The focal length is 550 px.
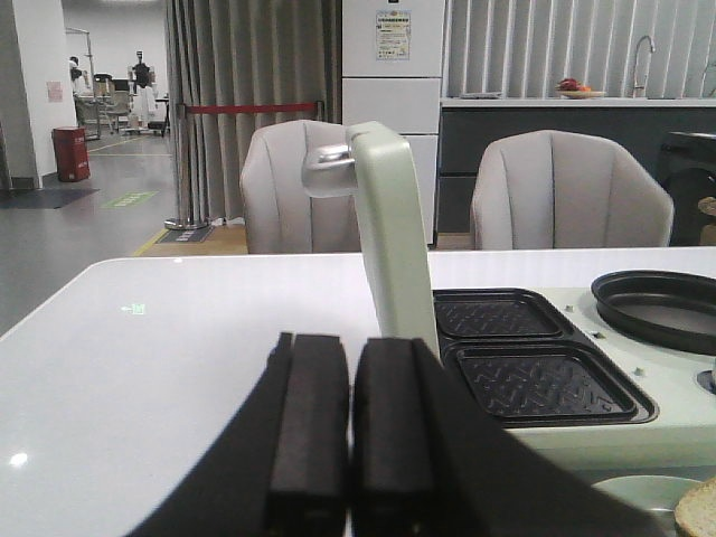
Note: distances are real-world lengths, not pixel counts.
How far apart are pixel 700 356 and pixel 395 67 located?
2928mm

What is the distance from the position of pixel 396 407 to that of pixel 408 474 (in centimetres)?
1.4

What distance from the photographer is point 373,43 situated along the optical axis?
3137mm

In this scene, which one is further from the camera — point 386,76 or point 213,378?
point 386,76

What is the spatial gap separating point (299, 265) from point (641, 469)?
572mm

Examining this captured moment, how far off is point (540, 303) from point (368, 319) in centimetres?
20.7

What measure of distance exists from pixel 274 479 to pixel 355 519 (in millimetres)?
14

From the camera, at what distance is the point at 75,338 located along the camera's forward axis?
0.62 meters

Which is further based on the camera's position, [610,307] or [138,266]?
[138,266]

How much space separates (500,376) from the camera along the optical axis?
1.410 feet

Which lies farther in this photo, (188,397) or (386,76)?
(386,76)

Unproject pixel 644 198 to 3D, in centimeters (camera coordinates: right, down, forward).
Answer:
(68.4, -10.8, 132.3)

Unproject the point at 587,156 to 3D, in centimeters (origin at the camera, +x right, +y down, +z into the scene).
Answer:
(58.2, -22.3, 140.5)

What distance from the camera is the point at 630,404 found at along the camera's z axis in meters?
0.39

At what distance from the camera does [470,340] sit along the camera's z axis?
0.48 metres

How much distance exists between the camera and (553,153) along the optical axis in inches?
56.47

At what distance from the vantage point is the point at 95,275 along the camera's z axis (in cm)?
81.1

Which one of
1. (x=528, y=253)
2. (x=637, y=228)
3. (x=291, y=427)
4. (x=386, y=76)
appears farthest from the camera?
(x=386, y=76)

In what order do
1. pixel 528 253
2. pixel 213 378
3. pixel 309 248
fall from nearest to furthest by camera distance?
pixel 213 378
pixel 528 253
pixel 309 248

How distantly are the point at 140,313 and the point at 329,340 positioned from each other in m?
0.63

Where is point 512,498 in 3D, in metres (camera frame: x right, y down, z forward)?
(0.018, 0.031, 0.066)

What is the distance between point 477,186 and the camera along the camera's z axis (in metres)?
1.36

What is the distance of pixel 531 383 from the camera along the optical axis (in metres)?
0.42
